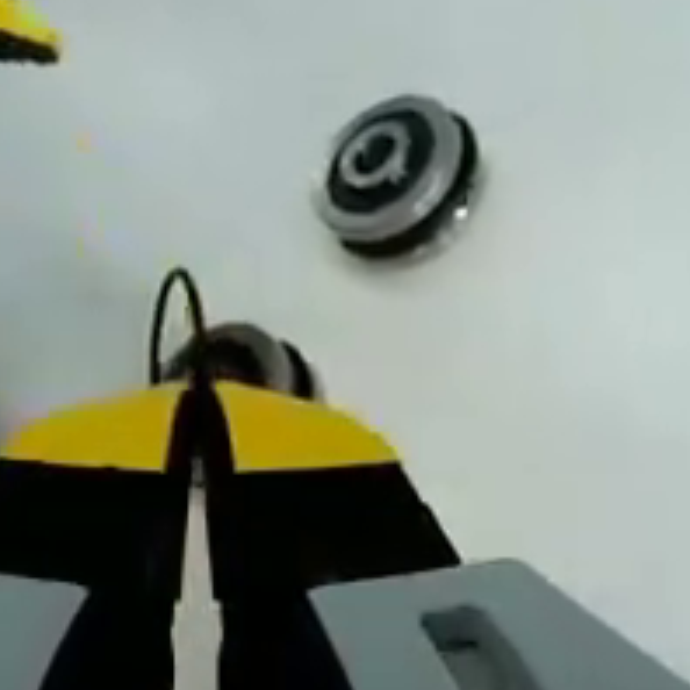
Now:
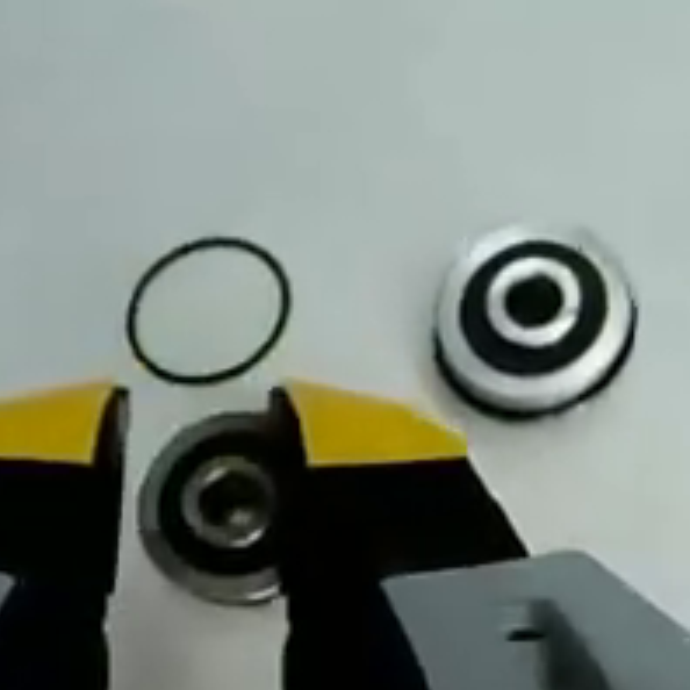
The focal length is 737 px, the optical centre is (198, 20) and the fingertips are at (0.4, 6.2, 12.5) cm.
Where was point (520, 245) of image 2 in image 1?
[361, 125]
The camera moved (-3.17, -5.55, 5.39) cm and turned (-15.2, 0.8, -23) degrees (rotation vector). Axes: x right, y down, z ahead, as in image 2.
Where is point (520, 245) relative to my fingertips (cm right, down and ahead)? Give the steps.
Same point in image 1: (361, 125)
Lens distortion: too large to triangulate
Depth by eye ≈ 14.0 cm
Right of the camera ≈ 6.8 cm
Down from the camera ≈ 4.8 cm
From the fingertips = (right, down, depth) − fingertips = (6.8, 4.8, 14.0) − (0.4, 6.2, 12.5) = (6.4, -1.4, 1.5) cm
If I closed now, would that point be between the fingertips? no
